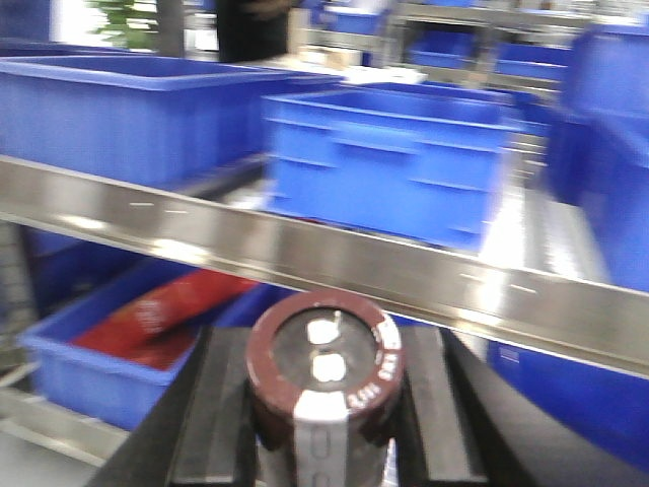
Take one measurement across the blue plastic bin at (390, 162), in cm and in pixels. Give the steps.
Actual size ~ 30.5 cm
Edge pixels: (272, 144), (501, 179)
Size in the image = sqrt((501 - 272)**2 + (179 - 144)**2) = 232 px
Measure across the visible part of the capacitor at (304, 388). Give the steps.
Actual size ~ 2.8 cm
Edge pixels: (251, 388), (400, 388)
Size in the image = 400 - 251 = 149 px
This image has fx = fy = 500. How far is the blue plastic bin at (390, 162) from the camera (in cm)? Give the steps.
Distance from the camera = focal length * actual size / size in the image = 500 * 30.5 / 232 = 65.7 cm
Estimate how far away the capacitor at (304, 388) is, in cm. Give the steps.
Distance from the camera = focal length * actual size / size in the image = 500 * 2.8 / 149 = 9.4 cm
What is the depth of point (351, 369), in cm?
9.8
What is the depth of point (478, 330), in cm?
61.7
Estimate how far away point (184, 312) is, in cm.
132.3
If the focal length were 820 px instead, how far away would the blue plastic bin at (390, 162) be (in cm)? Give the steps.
Distance from the camera = focal length * actual size / size in the image = 820 * 30.5 / 232 = 107.8 cm
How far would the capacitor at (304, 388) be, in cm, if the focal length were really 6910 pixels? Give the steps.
Distance from the camera = focal length * actual size / size in the image = 6910 * 2.8 / 149 = 129.9 cm
